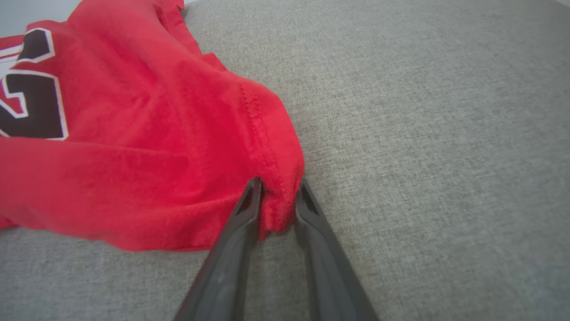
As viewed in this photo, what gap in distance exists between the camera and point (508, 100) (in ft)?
0.360

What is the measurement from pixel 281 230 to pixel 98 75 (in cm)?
15.0

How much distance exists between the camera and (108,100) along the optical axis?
0.131 m

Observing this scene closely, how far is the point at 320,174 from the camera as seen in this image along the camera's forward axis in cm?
9.9

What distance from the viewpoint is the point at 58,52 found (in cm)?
13.2

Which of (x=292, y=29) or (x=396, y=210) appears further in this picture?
(x=292, y=29)

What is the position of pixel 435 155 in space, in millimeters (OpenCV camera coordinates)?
(67, -1, 98)

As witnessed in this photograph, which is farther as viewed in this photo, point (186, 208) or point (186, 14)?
point (186, 14)

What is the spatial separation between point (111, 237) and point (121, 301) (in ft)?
0.084

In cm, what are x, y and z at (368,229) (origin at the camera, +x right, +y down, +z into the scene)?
(3.2, 2.8, 8.6)

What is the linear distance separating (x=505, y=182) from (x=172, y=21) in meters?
0.257

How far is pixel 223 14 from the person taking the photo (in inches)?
8.12

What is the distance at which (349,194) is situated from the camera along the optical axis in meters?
0.093

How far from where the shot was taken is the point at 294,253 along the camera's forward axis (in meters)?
0.085

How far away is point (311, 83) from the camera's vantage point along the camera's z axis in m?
0.130

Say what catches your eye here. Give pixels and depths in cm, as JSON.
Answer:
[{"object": "red hem", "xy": [278, 196], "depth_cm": 9.1}]

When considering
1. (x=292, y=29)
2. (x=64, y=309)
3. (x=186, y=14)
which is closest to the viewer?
(x=64, y=309)

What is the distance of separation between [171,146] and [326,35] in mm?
129
